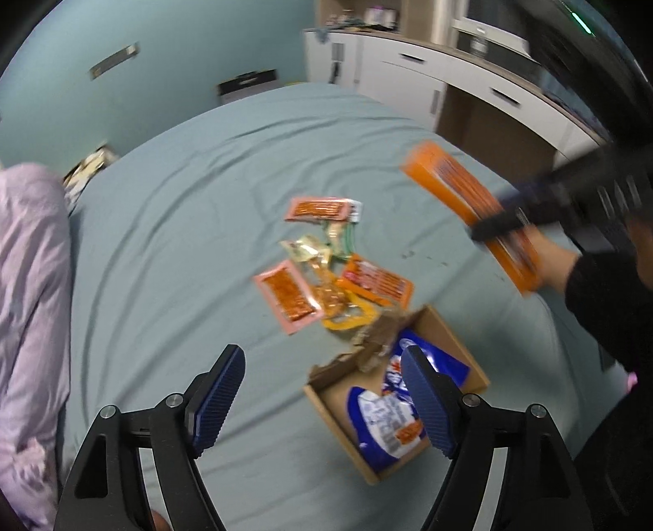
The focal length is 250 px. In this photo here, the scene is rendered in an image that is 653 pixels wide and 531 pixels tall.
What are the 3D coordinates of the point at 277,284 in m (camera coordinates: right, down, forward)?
(-0.073, 0.028, 0.378)

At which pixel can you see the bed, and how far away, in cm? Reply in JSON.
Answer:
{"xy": [170, 228], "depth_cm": 43.6}

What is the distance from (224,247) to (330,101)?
0.660m

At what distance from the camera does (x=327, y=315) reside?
0.347 meters

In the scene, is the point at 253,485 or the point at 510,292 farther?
the point at 510,292

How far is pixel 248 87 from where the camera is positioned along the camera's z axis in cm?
157.6

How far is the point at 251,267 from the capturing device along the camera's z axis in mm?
394

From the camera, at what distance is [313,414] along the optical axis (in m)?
0.281

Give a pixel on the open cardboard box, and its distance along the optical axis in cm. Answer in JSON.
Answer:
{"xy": [446, 328], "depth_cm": 27.7}

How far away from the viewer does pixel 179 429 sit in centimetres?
6.1

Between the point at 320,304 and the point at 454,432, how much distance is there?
0.976ft

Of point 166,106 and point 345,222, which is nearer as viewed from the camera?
point 345,222

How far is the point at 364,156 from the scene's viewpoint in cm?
56.9

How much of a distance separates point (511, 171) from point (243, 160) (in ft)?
4.341

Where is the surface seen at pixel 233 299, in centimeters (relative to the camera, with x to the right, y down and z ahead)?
(-14.0, 4.9, 36.3)

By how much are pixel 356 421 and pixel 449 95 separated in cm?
138.5

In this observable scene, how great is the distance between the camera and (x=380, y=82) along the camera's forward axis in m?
1.231

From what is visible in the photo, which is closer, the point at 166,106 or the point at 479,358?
the point at 479,358

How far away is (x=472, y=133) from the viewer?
1.139 metres
